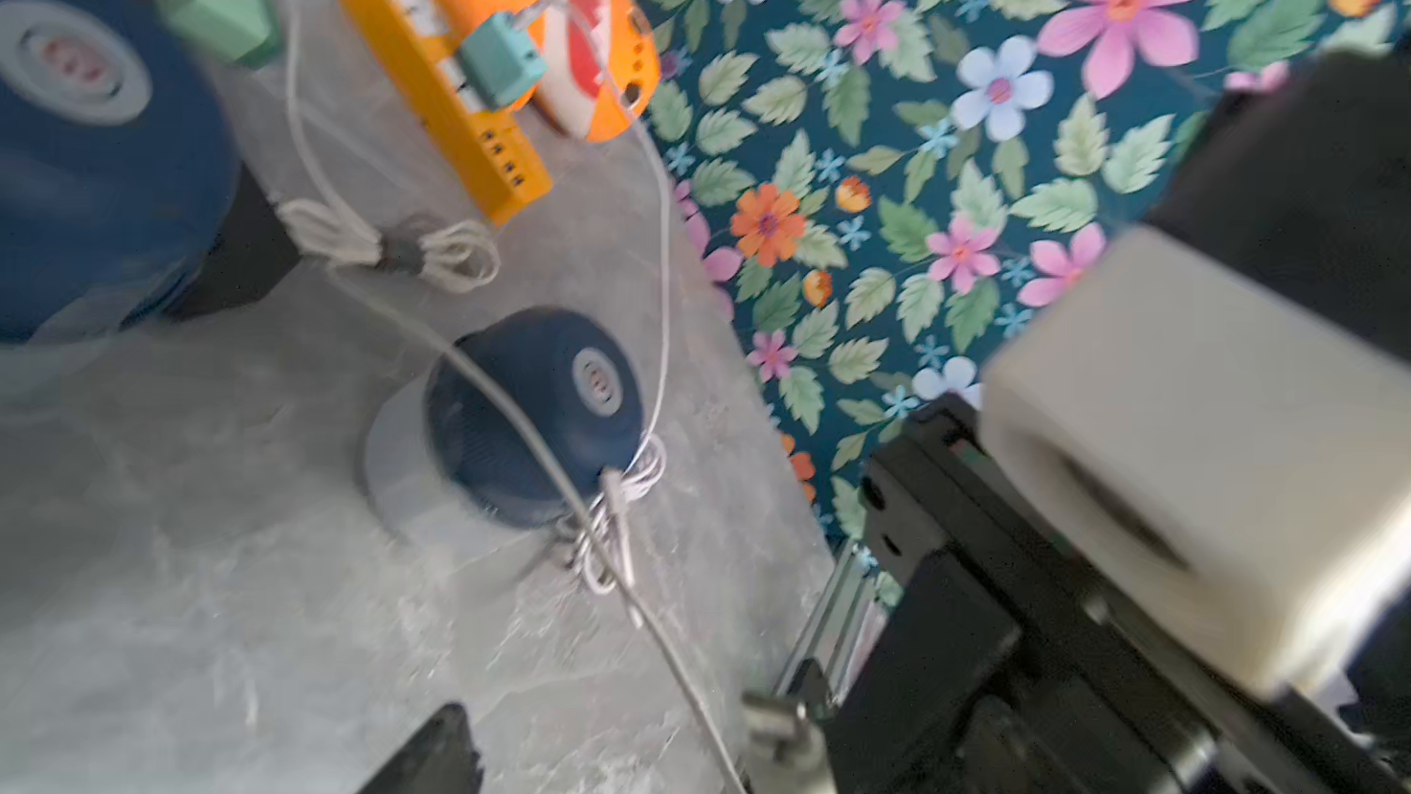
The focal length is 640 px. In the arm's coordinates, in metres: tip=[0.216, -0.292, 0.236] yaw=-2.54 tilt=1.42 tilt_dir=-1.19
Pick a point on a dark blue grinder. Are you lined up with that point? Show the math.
Dark blue grinder: pixel (25, 119)
Where the gripper would land if lowered vertically: (734, 732)
Error right in the picture ≈ -0.129 m
Error up in the picture ≈ 0.105 m
Picture right, in the arm's axes = (cos(yaw), sin(yaw)) = (cos(-2.54), sin(-2.54)) = (-0.824, -0.566)
Picture up, in the arm's axes = (-sin(yaw), cos(yaw)) = (0.566, -0.824)
Move = error right * picture right + error up * picture up = -0.129 * (-0.824, -0.566) + 0.105 * (0.566, -0.824) = (0.166, -0.014) m
Target = tip + move = (0.216, -0.292) + (0.166, -0.014) = (0.382, -0.306) m
Distance to move = sqrt(0.166^2 + (-0.014)^2) = 0.167 m
Lined up (within 0.02 m)? 0.167 >= 0.02, so no
